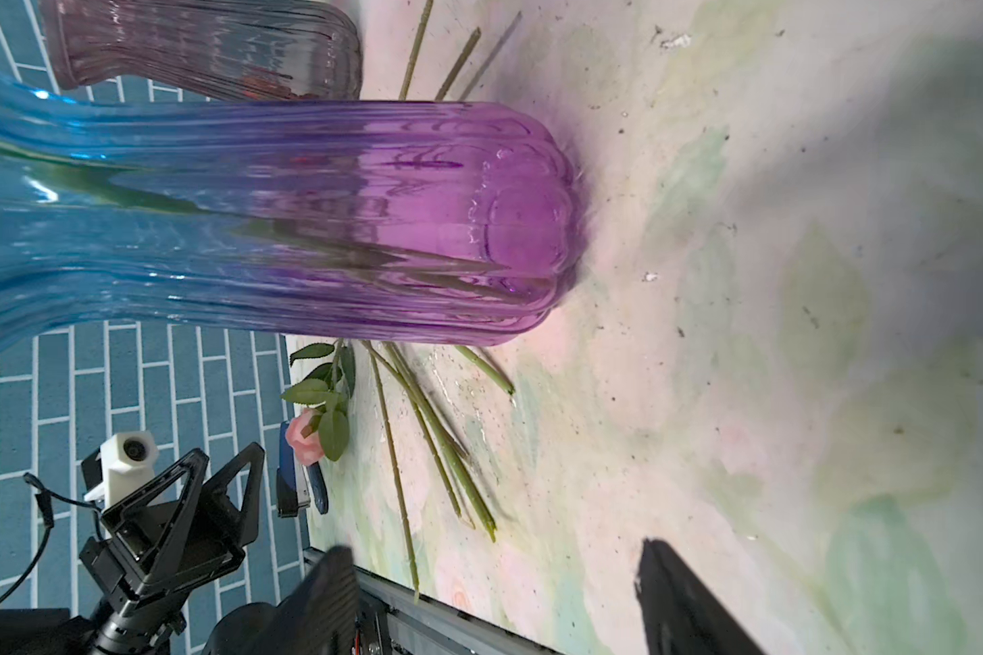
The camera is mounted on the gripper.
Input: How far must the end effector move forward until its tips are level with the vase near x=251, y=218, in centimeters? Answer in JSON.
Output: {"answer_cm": 9.0}
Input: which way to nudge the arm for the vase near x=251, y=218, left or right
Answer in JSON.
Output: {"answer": "left"}
